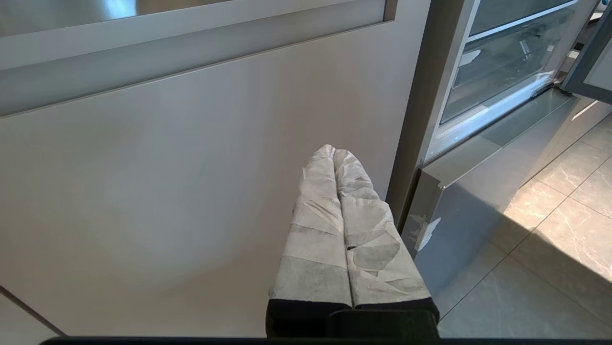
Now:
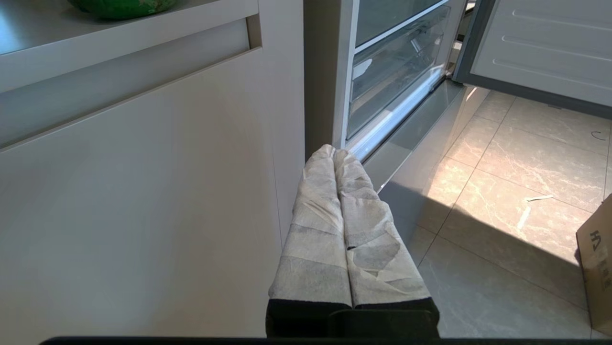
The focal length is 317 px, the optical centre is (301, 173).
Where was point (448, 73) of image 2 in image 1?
[557, 81]
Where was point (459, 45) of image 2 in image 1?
[575, 54]
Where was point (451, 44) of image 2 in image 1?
[566, 52]
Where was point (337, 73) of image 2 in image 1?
[448, 56]
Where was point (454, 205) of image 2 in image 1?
[534, 229]
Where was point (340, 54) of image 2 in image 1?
[454, 39]
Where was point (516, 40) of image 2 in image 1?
out of view
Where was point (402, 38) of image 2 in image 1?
[513, 36]
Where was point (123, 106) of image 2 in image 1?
[296, 49]
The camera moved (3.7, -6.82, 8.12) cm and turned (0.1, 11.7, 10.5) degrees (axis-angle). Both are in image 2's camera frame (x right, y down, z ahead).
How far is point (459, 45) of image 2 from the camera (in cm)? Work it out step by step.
In image 1: (575, 54)
Lens distortion: small
Without the rotation = (575, 54) rotated by (-0.1, -11.7, -10.5) degrees = (456, 33)
Parallax in y = 33 - 45 = -12 px
Pixels from centre = 33 - 173 = -140 px
Depth = (focal length * move down - pixels from centre * move ahead) / parallax = (317 * (-6.82) - (-140) * 8.12) / (-12) = (-2161.94 - (-1136.8)) / (-12) = -1025.14 / (-12) = 85.4 cm
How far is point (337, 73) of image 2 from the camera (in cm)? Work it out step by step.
In image 1: (448, 56)
Lens distortion: small
Without the rotation = (448, 56) rotated by (-0.1, -11.7, -10.5) degrees = (354, 46)
Parallax in y = 46 - 73 = -27 px
Pixels from centre = 46 - 173 = -127 px
Depth = (focal length * move down - pixels from centre * move ahead) / parallax = (317 * (-6.82) - (-127) * 8.12) / (-27) = (-2161.94 - (-1031.24)) / (-27) = -1130.7 / (-27) = 41.9 cm
